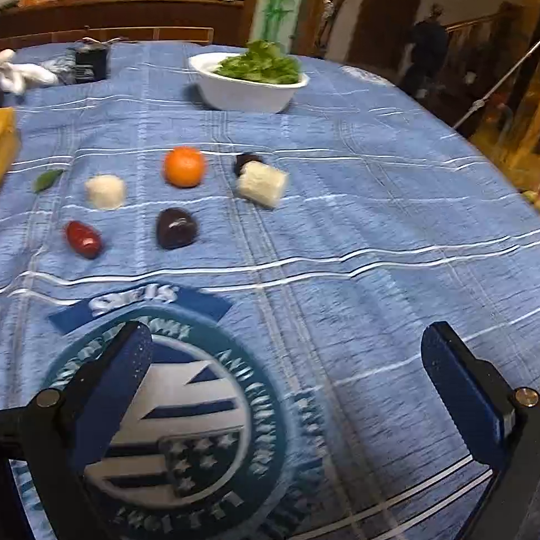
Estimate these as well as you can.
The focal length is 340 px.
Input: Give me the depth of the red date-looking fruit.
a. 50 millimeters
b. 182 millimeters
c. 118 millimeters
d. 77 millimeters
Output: b
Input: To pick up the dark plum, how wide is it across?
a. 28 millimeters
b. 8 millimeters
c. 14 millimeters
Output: a
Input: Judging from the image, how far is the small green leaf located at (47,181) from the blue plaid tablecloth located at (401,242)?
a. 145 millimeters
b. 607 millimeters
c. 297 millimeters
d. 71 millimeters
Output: c
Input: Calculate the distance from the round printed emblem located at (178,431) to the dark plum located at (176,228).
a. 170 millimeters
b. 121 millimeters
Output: b
